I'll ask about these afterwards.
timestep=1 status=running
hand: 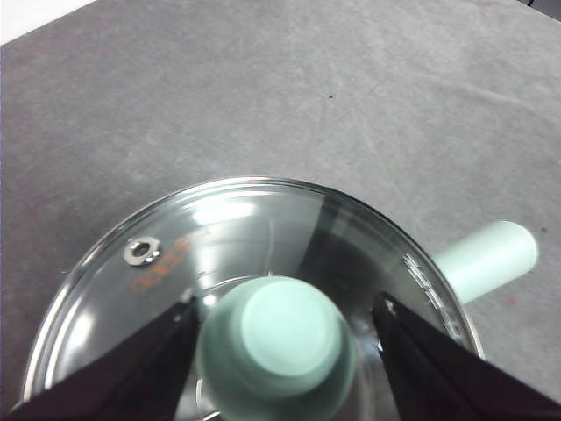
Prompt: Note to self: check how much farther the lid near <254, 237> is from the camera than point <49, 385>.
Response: 6cm

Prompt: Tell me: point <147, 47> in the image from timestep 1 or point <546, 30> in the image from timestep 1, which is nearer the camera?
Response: point <147, 47> in the image from timestep 1

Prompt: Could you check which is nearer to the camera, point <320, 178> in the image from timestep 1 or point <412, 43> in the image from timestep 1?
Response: point <320, 178> in the image from timestep 1

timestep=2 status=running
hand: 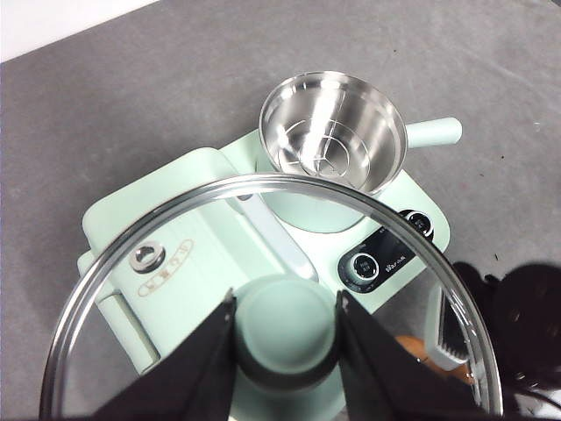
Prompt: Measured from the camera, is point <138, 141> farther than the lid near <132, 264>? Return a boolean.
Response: true

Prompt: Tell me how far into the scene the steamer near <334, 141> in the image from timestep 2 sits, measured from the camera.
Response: 47cm

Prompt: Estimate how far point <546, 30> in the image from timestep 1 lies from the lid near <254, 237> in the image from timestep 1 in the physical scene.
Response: 59cm

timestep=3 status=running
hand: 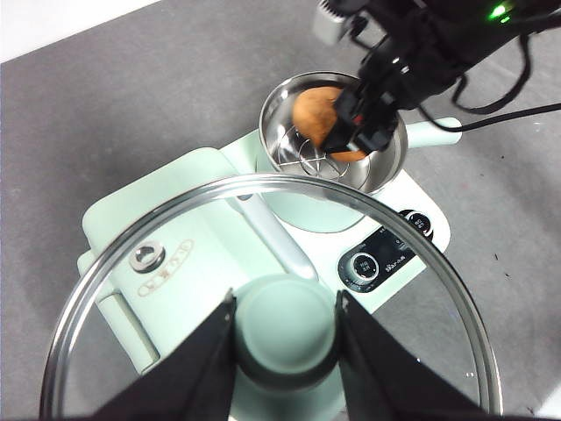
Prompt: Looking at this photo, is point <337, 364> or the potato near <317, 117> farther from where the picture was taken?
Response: the potato near <317, 117>

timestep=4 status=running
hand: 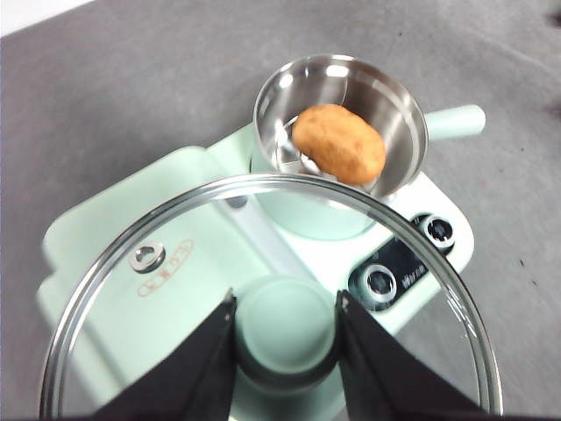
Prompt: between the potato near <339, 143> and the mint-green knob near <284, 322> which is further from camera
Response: the potato

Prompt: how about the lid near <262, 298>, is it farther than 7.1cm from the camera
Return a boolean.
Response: true

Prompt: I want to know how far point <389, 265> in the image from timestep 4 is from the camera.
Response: 39cm

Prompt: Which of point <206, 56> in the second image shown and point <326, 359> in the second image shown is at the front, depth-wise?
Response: point <326, 359> in the second image shown

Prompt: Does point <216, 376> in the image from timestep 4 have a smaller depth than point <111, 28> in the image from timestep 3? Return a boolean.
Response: true

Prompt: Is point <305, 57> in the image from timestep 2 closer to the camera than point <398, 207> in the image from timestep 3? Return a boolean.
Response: false

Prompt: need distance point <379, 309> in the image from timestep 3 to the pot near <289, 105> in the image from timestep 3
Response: 26cm

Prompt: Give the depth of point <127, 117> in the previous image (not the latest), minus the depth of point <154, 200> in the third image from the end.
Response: 14cm

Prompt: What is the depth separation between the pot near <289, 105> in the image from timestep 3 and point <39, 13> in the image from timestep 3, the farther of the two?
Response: 10cm

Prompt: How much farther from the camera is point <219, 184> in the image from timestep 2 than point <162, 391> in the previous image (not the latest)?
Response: 10cm

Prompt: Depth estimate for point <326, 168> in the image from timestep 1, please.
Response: 38cm

